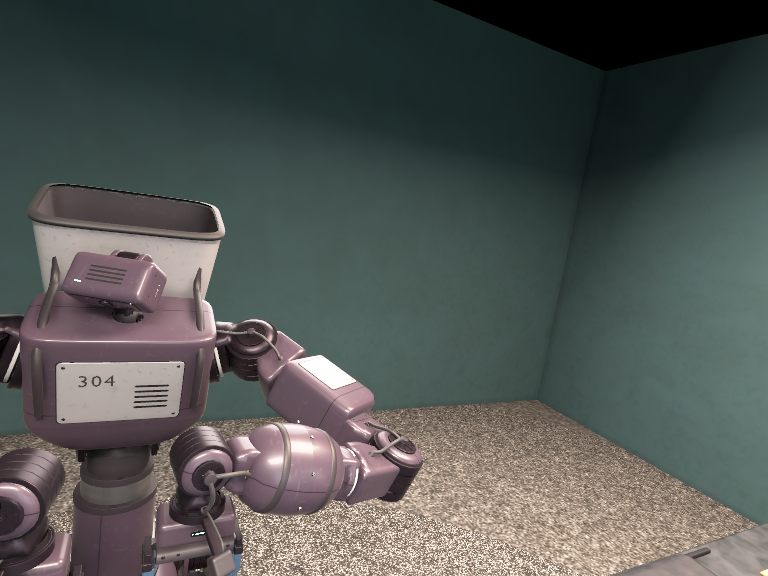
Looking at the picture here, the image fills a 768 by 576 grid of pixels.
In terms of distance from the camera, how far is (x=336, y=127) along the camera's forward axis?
10.041ft

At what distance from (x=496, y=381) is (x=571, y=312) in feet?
2.935

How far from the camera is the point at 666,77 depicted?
11.509ft

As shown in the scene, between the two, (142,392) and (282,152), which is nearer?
(142,392)

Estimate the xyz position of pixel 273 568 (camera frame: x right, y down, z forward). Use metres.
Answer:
(-0.455, 1.155, 1.942)

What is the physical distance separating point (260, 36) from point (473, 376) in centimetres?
296.0

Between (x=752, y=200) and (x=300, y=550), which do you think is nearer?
(x=300, y=550)

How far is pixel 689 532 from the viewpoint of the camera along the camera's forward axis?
2.647m

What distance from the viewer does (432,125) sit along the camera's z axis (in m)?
3.366

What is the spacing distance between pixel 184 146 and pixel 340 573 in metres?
2.332

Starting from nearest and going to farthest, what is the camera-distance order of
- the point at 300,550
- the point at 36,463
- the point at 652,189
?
the point at 36,463
the point at 300,550
the point at 652,189

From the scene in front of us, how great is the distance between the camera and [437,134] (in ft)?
11.149

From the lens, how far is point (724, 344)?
305.5 centimetres

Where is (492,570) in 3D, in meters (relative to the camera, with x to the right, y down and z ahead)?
(0.488, 1.270, 2.119)

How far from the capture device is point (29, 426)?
0.834 meters

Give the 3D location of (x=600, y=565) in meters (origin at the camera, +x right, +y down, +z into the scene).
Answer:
(1.038, 1.331, 2.261)

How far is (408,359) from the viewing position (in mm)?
3687

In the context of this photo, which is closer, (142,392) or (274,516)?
(142,392)

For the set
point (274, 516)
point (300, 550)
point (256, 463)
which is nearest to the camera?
point (256, 463)

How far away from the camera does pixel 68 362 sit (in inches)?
31.27

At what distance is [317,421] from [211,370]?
0.798 feet

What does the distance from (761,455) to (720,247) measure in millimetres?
1306

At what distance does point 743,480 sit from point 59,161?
4.347 metres
